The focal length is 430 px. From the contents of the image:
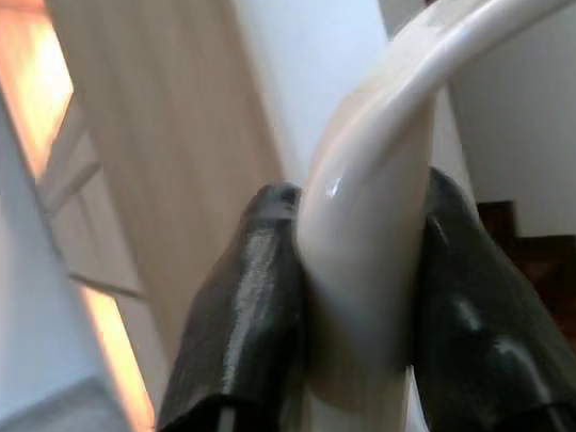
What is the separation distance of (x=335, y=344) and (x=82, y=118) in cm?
91.5

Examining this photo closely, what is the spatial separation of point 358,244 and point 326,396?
0.030 metres

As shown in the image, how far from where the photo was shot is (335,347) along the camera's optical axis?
0.229ft

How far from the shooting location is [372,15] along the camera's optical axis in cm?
78.9

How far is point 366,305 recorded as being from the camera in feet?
0.215

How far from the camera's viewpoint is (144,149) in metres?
0.885

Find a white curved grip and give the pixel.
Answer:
(394,116)

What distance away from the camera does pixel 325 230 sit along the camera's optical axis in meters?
0.062

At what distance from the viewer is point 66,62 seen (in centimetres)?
85.5

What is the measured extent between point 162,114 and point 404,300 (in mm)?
911

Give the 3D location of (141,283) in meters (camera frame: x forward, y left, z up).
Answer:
(0.876, 0.291, -0.133)

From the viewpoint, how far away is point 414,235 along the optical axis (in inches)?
2.47

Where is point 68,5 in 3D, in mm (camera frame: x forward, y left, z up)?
(852, 427, 410)

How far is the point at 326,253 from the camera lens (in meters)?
0.063
